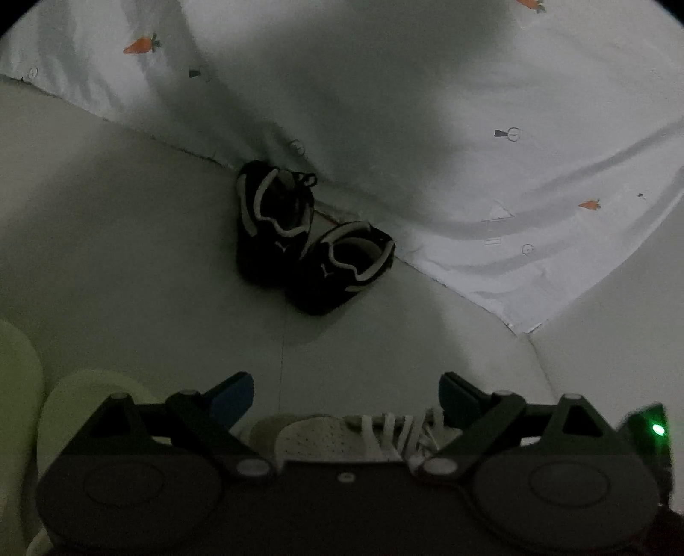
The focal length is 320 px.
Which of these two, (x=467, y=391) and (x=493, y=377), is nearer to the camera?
(x=467, y=391)

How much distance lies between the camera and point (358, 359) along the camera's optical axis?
0.367 meters

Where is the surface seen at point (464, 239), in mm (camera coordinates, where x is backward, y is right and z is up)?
(-611, 234, 112)

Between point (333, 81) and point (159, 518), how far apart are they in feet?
1.603

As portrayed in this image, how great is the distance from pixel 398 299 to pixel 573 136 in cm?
47.1

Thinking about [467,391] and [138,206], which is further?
[138,206]

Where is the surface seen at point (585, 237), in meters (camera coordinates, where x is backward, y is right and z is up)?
(-0.608, 0.572, 0.139)

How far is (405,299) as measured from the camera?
0.527 m

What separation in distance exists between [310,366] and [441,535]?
11.20 inches

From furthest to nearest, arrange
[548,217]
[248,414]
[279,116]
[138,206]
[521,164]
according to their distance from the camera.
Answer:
[548,217] > [521,164] > [279,116] > [138,206] > [248,414]

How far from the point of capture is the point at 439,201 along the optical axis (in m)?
0.543

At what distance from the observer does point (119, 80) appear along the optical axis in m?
0.313

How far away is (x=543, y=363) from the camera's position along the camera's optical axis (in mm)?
792

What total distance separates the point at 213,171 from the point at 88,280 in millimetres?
280

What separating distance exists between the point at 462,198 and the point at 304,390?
1.455 ft

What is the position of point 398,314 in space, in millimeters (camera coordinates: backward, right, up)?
(-485, 76, -31)

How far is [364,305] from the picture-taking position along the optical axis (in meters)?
0.444

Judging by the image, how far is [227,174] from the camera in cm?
44.5

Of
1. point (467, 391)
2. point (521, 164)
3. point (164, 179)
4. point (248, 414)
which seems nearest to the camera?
point (467, 391)

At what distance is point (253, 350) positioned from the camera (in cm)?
28.6

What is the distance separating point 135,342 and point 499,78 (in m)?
0.581

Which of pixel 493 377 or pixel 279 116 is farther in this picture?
pixel 493 377

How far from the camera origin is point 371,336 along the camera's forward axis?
0.408 metres
